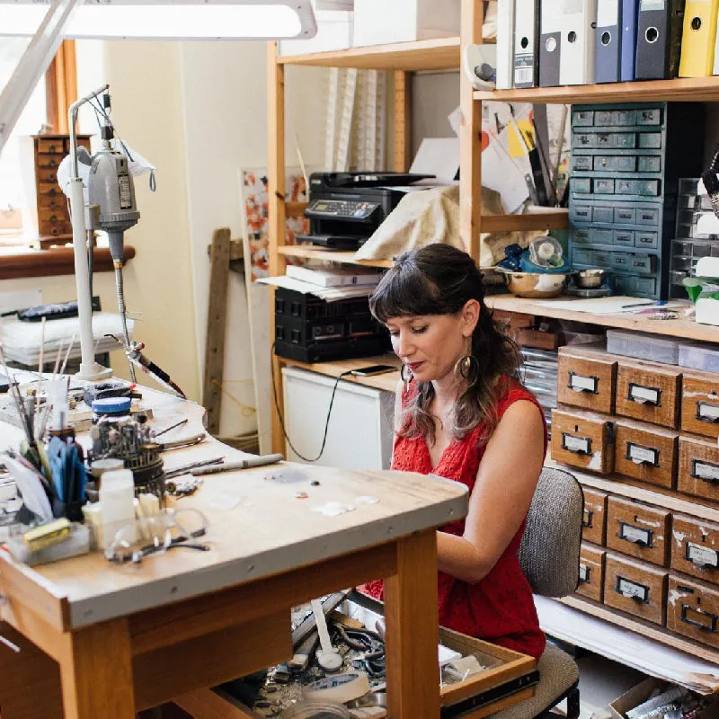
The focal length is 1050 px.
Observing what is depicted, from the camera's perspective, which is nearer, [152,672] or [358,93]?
[152,672]

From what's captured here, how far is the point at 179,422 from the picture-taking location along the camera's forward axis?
2.11m

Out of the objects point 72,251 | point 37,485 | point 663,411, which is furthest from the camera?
point 72,251

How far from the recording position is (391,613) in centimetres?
134

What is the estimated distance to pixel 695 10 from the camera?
226cm

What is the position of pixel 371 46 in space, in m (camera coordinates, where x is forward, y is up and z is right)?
(3.13, 0.93, 0.04)

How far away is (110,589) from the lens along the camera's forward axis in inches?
43.0

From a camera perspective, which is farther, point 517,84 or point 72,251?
point 72,251

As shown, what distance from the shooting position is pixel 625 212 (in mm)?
2781

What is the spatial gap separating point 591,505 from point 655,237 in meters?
0.71

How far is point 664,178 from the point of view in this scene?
2.67m

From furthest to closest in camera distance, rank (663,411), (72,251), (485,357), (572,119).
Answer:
(72,251), (572,119), (663,411), (485,357)

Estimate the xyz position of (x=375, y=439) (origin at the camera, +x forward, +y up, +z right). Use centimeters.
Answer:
(335, -26, 5)

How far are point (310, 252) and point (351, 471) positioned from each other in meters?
2.09

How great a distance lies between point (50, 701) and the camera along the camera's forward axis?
1.53 metres

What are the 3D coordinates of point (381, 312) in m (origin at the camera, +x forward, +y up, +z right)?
(1.84, 0.08, 0.04)

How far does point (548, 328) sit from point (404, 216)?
568 mm

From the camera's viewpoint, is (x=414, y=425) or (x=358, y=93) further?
(x=358, y=93)

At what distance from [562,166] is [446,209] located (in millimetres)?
455

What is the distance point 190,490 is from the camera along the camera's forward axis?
1476mm

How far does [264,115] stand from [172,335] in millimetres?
929

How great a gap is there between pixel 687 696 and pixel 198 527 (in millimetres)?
1618

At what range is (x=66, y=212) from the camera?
3701mm
